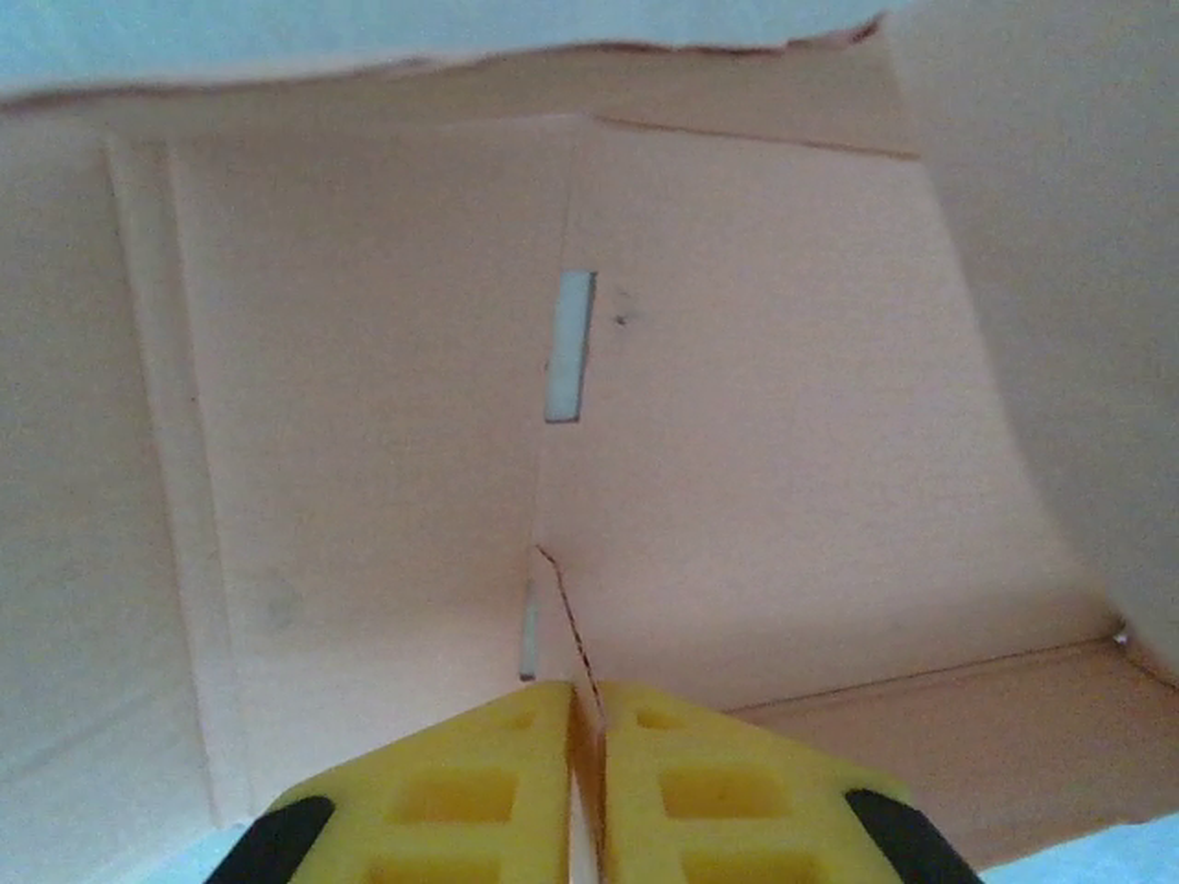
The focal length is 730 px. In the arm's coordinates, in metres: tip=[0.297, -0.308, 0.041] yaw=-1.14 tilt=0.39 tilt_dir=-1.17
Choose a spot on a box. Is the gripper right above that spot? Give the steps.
Box: pixel (291, 483)
Where the gripper would land: (541, 637)
Error right in the picture ~ -0.030 m
Error up in the picture ~ 0.027 m
Picture right, in the arm's axes = (cos(yaw), sin(yaw)) = (cos(-1.14), sin(-1.14)) = (0.418, -0.909)
Picture up, in the arm's axes = (-sin(yaw), cos(yaw)) = (0.909, 0.418)
Move = error right * picture right + error up * picture up = -0.030 * (0.418, -0.909) + 0.027 * (0.909, 0.418) = (0.012, 0.039) m
New position = tip + move = (0.297, -0.308) + (0.012, 0.039) = (0.309, -0.269) m
Length of the move = sqrt(0.012**2 + 0.039**2) = 0.041 m
Lined up (within 0.02 m)? 0.041 >= 0.02, so no
